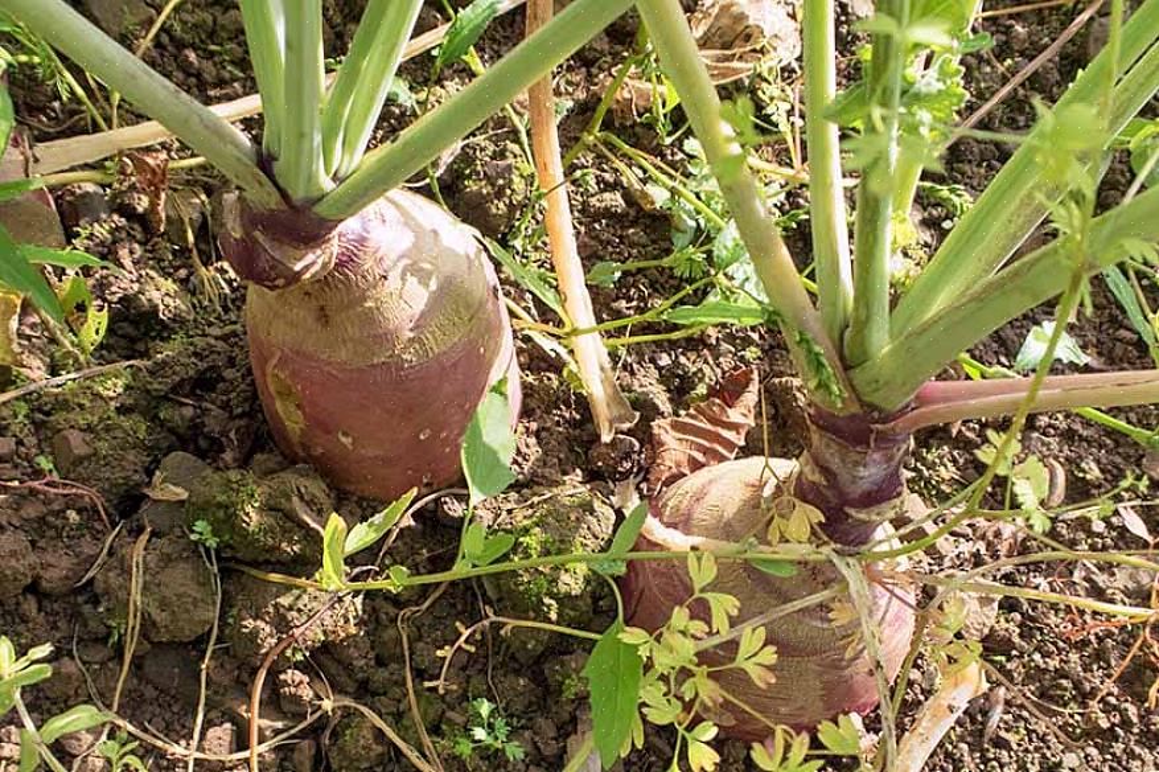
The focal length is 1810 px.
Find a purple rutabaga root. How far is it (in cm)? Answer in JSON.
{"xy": [372, 337], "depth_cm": 69.3}
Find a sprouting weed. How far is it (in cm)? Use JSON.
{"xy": [486, 734], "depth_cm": 73.0}
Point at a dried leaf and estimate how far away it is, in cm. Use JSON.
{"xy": [705, 431], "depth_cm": 79.1}
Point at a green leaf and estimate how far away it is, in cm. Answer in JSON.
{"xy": [489, 446], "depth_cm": 65.7}
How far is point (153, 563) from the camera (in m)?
0.717
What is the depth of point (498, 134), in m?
0.852
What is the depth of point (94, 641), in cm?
71.5
